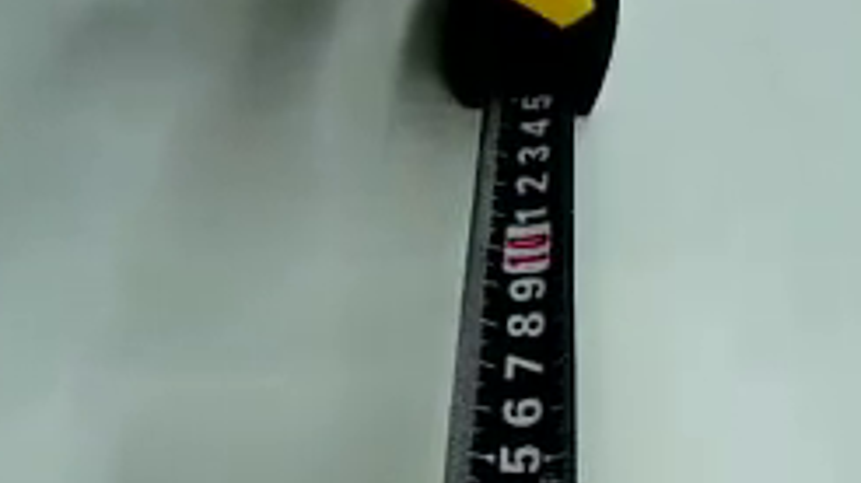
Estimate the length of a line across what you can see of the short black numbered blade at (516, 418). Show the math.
Physical size ≈ 2.1 cm
Edges: (456, 418), (572, 418)
Size in pixels = 572 - 456 = 116 px
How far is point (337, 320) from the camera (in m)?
0.167
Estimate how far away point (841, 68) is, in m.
0.215
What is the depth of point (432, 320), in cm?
16.7
